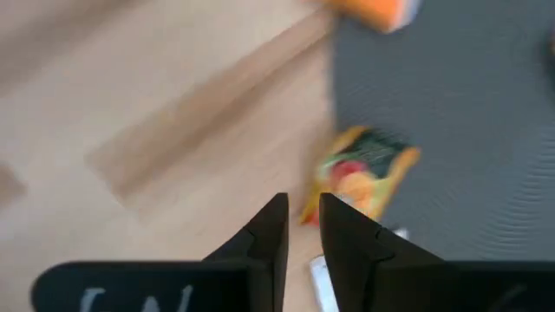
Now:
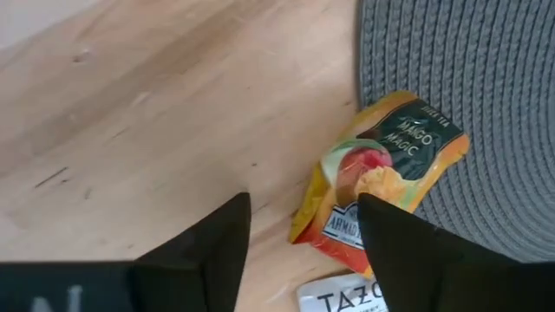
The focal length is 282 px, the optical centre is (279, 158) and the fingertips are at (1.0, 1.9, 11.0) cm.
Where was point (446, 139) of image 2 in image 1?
[399, 150]
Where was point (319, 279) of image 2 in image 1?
[322, 255]
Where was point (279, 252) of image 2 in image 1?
[295, 234]
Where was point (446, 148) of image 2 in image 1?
[400, 156]
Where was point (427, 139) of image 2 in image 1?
[383, 152]
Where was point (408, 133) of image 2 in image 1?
[370, 150]
